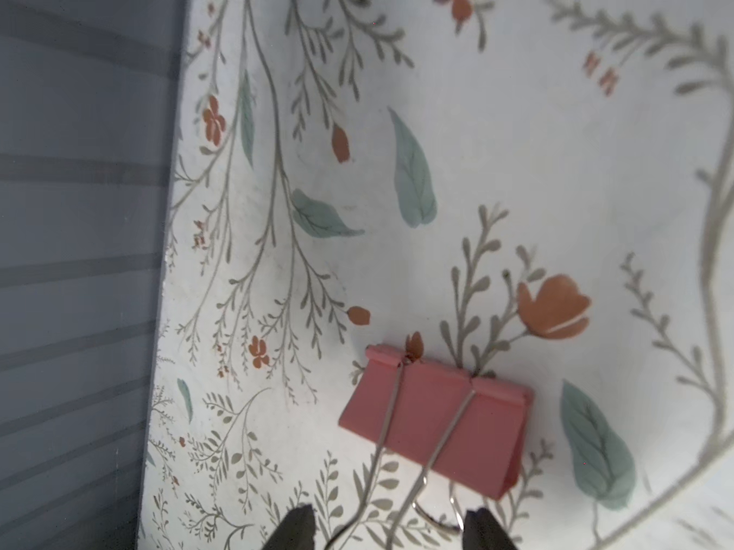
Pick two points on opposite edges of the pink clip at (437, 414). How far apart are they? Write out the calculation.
True size ≈ 5.2 cm
Opposite edges: (358, 384), (522, 448)
Size in the image = √((522 - 358)² + (448 - 384)²) = 176 px
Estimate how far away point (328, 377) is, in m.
0.142
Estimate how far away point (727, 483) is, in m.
0.076
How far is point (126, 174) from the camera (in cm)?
20.1
